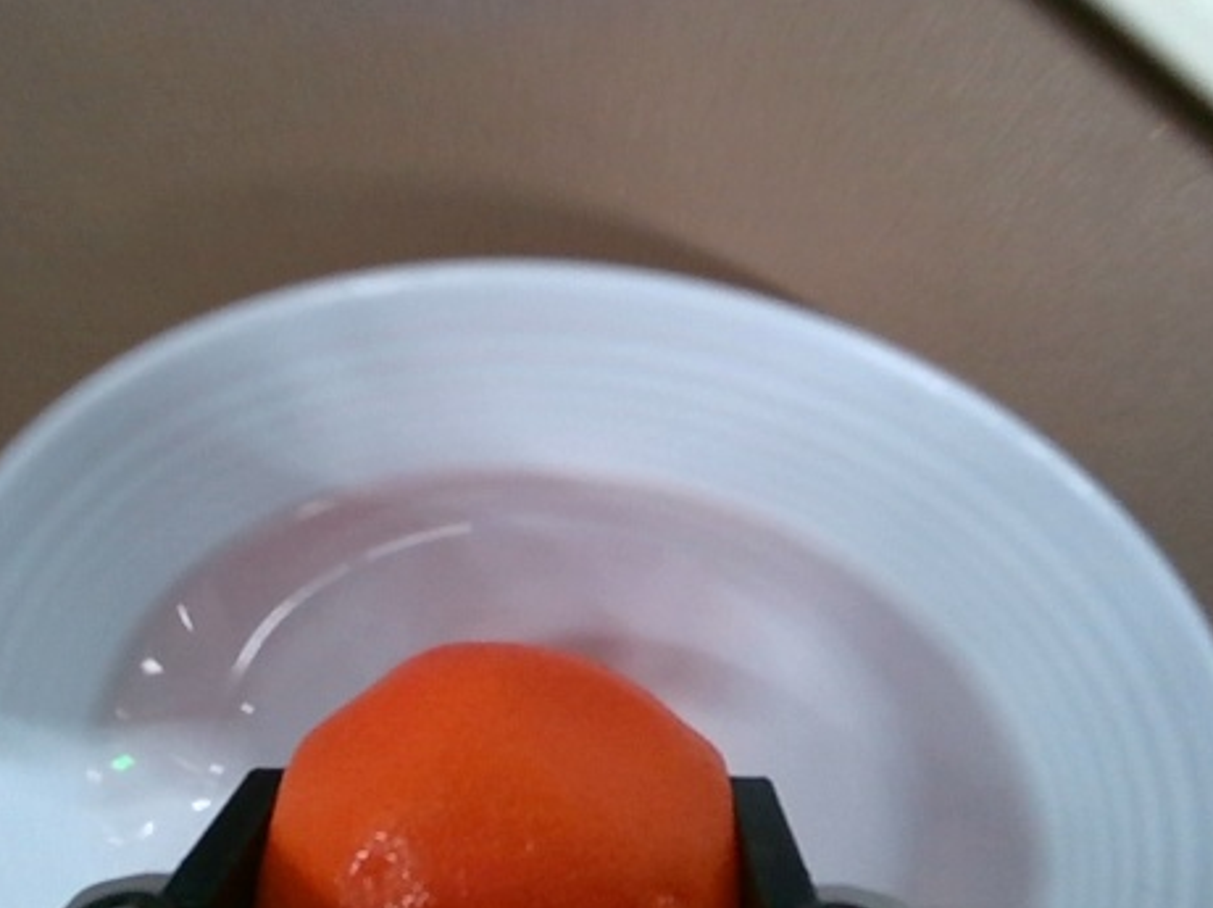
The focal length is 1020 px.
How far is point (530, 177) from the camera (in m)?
0.149
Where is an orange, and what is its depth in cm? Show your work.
Position in the image: (498, 893)
Endpoints: (264, 865), (735, 865)
Size in the image = 735 − 264 = 471 px
Real size ≈ 5.9 cm
Distance from the camera = focal length × real size / size in the image = 1020 × 5.9 / 471 = 12.8 cm
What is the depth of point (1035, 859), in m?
0.168
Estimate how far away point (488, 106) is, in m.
0.146
